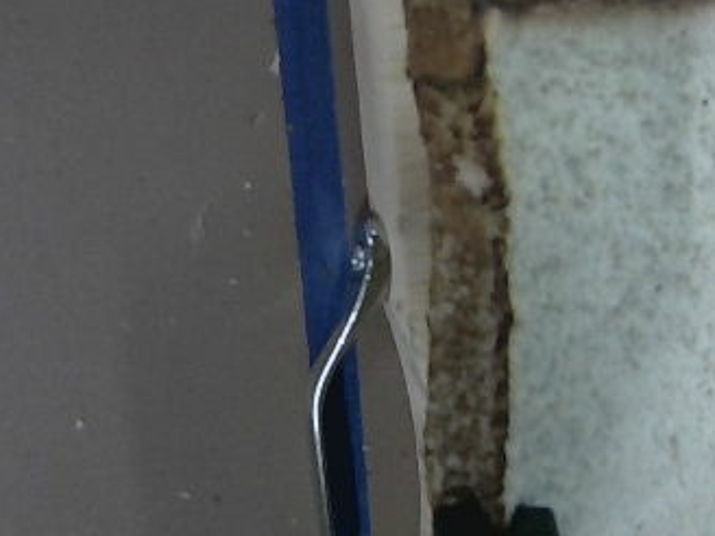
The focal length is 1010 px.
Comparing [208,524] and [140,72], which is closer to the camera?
[140,72]

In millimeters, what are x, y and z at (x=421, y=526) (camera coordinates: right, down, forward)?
(14, 54, 215)

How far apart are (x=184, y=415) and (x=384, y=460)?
43 mm

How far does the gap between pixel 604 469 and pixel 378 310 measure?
0.053 m

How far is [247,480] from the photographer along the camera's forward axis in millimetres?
210

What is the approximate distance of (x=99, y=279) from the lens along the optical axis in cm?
18.8

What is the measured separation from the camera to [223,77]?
181 millimetres

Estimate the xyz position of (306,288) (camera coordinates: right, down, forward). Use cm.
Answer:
(-1.0, 0.4, 19.9)

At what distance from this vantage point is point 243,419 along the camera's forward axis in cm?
20.5

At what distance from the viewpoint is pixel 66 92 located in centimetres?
17.6

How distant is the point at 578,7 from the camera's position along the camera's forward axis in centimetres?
14.7

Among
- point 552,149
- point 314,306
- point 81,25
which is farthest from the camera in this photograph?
point 314,306

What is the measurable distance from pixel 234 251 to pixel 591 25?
0.080 m

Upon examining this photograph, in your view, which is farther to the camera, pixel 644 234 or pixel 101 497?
pixel 101 497

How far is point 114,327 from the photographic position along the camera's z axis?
0.630 ft

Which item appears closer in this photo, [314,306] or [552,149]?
[552,149]

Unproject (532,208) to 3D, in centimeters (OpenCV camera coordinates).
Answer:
(2.7, -0.9, 15.4)

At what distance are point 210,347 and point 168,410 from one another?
1.5cm

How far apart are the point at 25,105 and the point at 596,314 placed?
0.335 ft

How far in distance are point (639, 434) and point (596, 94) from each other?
6.2 centimetres

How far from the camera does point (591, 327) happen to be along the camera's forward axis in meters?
0.165

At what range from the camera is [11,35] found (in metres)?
0.170

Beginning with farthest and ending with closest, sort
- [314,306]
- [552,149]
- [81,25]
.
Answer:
[314,306], [81,25], [552,149]
